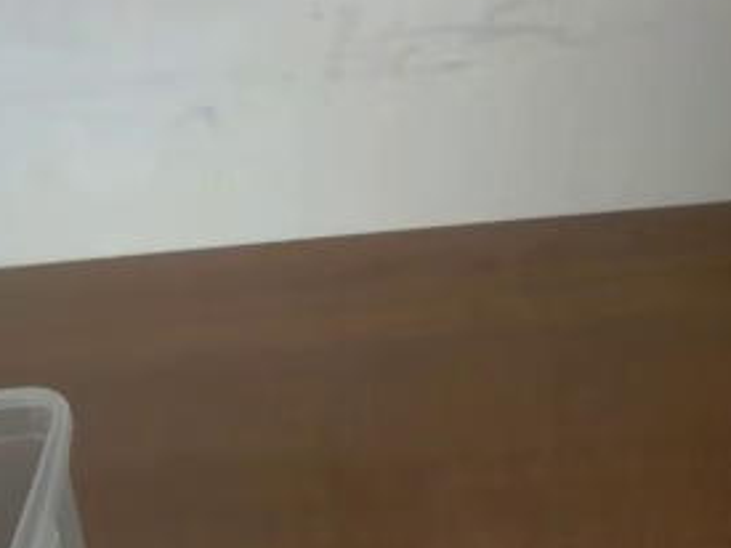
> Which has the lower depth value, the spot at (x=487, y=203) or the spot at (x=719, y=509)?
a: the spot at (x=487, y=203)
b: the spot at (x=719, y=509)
b
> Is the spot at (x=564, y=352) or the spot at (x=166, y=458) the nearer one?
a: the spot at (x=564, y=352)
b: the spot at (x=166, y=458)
b
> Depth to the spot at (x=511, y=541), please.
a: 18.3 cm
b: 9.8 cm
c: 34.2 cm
c
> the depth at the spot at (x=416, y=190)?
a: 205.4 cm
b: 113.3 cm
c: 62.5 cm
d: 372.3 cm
c
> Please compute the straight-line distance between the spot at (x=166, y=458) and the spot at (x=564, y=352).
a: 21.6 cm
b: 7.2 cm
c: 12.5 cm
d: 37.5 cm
a
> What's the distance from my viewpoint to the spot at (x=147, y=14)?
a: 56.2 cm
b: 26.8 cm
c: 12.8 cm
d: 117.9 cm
a
